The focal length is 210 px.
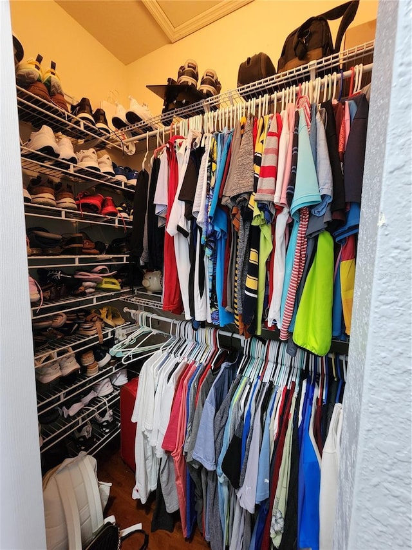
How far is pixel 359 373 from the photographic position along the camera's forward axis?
22cm

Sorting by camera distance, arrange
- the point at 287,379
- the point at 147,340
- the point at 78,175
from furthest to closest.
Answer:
the point at 147,340, the point at 78,175, the point at 287,379

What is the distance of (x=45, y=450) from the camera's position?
997 millimetres

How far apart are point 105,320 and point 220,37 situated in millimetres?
1916

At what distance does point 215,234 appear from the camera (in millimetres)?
857

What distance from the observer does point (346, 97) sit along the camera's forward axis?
727 millimetres

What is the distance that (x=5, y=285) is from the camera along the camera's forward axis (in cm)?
38

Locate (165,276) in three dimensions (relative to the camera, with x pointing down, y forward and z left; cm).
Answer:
(1, 103, 19)

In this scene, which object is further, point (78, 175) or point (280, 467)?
point (78, 175)

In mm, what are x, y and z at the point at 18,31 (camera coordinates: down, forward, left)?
(-1266, 1108, 973)

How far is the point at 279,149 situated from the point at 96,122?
1146mm

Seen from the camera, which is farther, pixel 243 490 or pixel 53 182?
pixel 53 182

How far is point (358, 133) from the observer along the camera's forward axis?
602 millimetres

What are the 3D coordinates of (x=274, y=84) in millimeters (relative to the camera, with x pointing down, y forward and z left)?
(-788, 881, -284)

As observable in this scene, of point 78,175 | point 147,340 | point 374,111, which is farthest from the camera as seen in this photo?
point 147,340

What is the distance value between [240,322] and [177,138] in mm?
861

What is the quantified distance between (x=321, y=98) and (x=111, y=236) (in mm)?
1410

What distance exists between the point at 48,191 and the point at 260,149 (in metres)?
0.96

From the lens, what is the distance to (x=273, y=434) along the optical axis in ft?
2.38

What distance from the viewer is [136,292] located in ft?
4.74

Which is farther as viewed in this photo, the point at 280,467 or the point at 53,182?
the point at 53,182

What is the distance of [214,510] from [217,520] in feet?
0.14

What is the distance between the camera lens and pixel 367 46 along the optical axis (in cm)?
75
